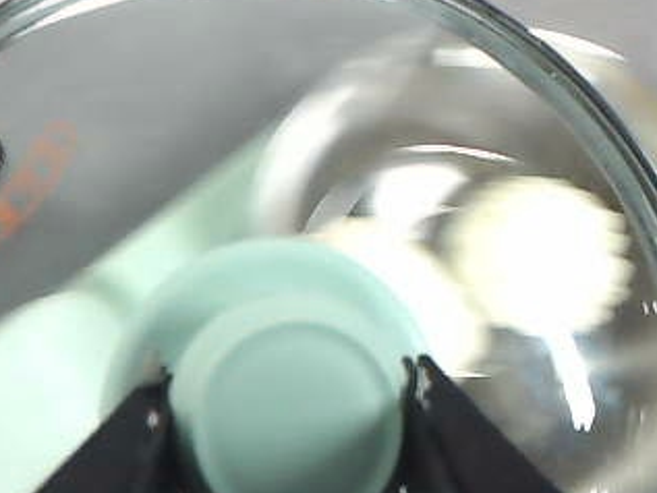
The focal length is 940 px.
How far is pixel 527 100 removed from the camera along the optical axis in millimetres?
179

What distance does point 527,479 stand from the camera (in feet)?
0.30

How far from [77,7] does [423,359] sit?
9.0 centimetres

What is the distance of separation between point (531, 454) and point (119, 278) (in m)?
0.08

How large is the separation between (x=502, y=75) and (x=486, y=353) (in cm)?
5.3

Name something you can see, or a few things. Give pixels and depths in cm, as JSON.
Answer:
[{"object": "green knob", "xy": [291, 407], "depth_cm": 10.8}]

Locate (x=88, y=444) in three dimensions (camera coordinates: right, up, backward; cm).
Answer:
(-2.5, -2.1, -10.0)

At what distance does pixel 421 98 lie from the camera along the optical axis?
18.5cm

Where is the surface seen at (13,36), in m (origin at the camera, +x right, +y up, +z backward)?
(-0.055, 0.037, -0.160)

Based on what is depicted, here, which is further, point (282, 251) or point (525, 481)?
point (282, 251)

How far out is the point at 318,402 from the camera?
10.9cm

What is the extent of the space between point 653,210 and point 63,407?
11.1cm

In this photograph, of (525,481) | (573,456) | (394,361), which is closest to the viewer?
(525,481)

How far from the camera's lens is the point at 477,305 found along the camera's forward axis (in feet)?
0.58

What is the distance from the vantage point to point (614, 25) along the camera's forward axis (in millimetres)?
471

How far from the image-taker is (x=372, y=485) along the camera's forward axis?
0.355 ft

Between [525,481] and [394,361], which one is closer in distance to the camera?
[525,481]

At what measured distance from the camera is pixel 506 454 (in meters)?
0.10
